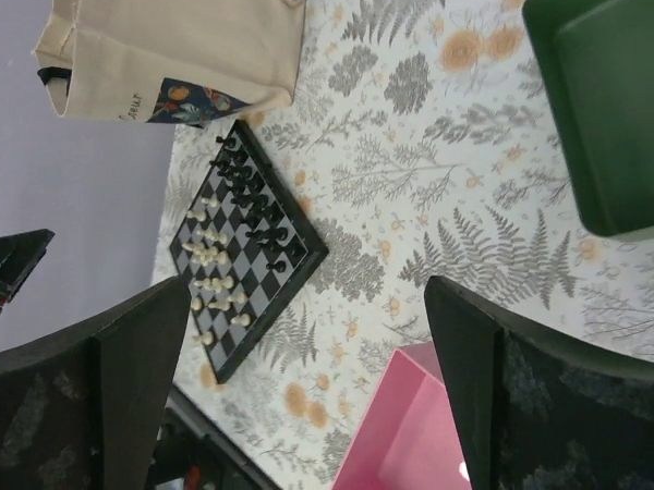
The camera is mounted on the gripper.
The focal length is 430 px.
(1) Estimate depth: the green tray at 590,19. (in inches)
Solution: About 12.6 inches.
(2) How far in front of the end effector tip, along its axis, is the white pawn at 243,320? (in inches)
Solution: About 7.9 inches.
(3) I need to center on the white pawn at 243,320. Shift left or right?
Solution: Left.
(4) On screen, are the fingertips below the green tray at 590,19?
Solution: Yes.
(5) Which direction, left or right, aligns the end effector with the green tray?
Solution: Right.
